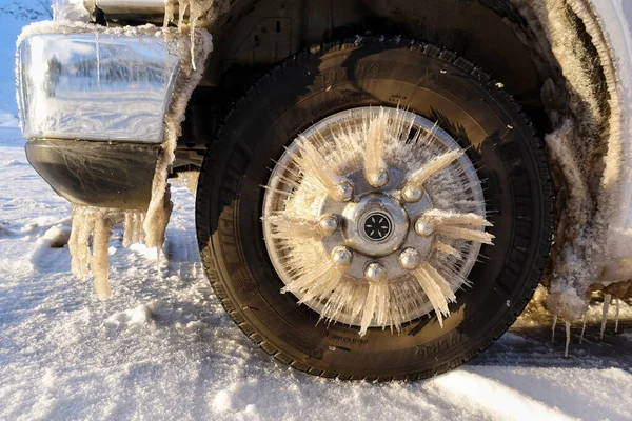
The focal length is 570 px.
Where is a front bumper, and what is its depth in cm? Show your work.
Location: (96, 108)
Opposite edges: (83, 24), (109, 205)
Span in the image = √((109 − 83)² + (205 − 24)²) = 183 px
Real span ≈ 37.9 cm
Distance = focal length × real span / span in the image = 570 × 37.9 / 183 = 118.0 cm
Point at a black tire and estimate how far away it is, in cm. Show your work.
Location: (351, 89)
Opposite edges: (199, 238), (547, 175)
Span in the image = √((547 − 199)² + (238 − 175)²) = 354 px
Real span ≈ 80.2 cm
Distance = focal length × real span / span in the image = 570 × 80.2 / 354 = 129.1 cm
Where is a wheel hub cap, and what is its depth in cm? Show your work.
Location: (374, 217)
Opposite edges: (267, 189), (490, 242)
Span in the image = √((490 − 267)² + (242 − 189)²) = 229 px
Real span ≈ 50.5 cm
Distance = focal length × real span / span in the image = 570 × 50.5 / 229 = 125.7 cm
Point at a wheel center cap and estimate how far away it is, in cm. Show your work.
Location: (375, 225)
Opposite edges: (343, 227), (408, 223)
Span in the image = √((408 − 343)² + (227 − 223)²) = 65 px
Real span ≈ 13.8 cm
Distance = focal length × real span / span in the image = 570 × 13.8 / 65 = 121.0 cm
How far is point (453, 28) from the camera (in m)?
1.444
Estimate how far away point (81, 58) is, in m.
1.171
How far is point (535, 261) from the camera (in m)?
1.307
